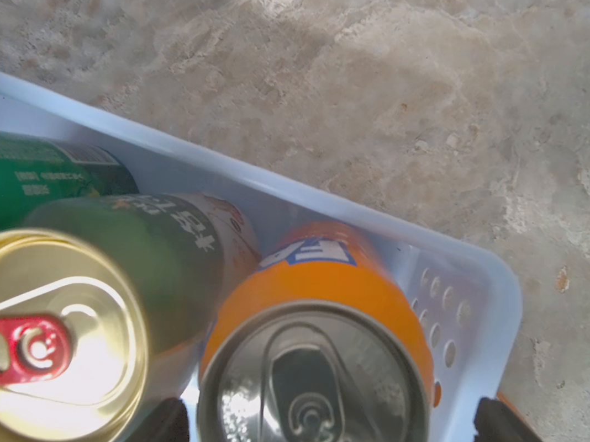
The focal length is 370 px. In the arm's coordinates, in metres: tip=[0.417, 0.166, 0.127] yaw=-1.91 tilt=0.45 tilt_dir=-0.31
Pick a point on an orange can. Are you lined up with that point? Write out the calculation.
Orange can: pixel (319, 367)
Going straight down, the gripper lands at: (332, 416)
Gap right in the image ~ -0.003 m
Gap up in the image ~ 0.016 m
Image right, in the arm's axes = (cos(yaw), sin(yaw)) = (cos(-1.91), sin(-1.91)) = (-0.333, -0.943)
Image up, in the arm's axes = (-sin(yaw), cos(yaw)) = (0.943, -0.333)
Move = gap right * image right + gap up * image up = -0.003 * (-0.333, -0.943) + 0.016 * (0.943, -0.333) = (0.016, -0.002) m
Target = tip + move = (0.417, 0.166) + (0.016, -0.002) = (0.433, 0.164) m
Distance to move = sqrt(0.016**2 + (-0.002)**2) = 0.016 m
Lined up (within 0.02 m)? 0.016 < 0.02, so yes
